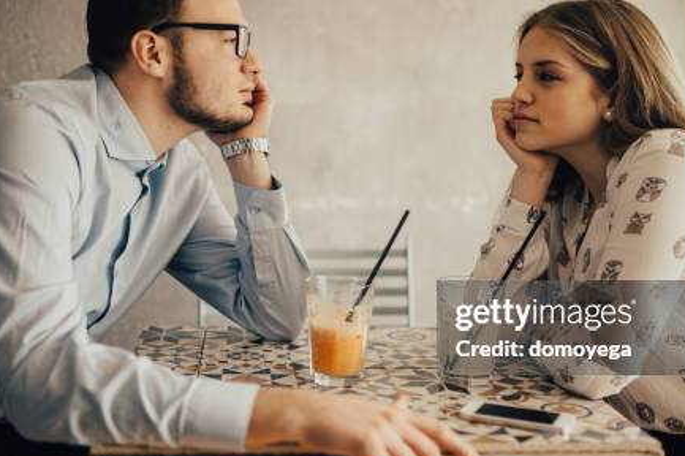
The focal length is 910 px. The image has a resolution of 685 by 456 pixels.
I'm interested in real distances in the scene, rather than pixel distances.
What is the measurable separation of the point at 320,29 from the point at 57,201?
2.03 meters

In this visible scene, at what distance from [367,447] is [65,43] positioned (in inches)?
85.5

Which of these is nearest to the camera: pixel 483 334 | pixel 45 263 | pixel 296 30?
pixel 45 263

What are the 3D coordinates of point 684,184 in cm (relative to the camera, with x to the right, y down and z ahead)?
(55, -7, 144)

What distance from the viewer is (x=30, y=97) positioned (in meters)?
1.36

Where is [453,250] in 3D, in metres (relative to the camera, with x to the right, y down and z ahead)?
(0.42, 0.09, 3.41)

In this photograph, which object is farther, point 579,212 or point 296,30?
point 296,30

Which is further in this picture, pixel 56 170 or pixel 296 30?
pixel 296 30

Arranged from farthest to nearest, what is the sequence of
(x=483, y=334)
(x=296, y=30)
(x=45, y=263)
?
(x=296, y=30), (x=483, y=334), (x=45, y=263)

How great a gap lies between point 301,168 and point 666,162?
183 cm

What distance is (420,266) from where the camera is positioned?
339 cm

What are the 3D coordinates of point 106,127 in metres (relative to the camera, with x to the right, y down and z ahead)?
(-0.40, -0.17, 1.53)

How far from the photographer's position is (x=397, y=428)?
3.39ft

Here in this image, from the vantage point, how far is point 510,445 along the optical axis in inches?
42.2

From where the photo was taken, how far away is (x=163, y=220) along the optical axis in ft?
5.71

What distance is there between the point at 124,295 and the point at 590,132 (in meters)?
0.95

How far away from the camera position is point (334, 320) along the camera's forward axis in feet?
4.38

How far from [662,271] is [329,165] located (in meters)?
1.90

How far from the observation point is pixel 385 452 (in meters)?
1.00

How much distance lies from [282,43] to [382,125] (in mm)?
464

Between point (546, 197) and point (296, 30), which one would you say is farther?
point (296, 30)

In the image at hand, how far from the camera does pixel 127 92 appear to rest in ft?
5.40

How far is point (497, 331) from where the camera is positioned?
159 cm
